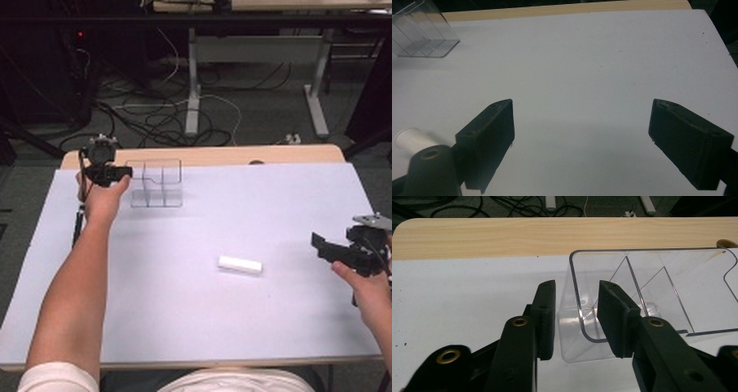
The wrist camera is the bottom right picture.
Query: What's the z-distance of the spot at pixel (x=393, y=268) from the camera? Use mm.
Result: 207 millimetres
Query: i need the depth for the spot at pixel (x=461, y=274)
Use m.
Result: 0.21 metres
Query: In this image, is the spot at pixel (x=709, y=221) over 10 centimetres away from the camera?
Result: Yes
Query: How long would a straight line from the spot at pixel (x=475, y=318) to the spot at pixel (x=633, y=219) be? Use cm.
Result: 31 centimetres
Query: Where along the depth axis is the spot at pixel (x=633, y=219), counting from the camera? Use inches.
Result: 13 inches
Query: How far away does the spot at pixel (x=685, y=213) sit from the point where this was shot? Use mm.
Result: 1123 millimetres
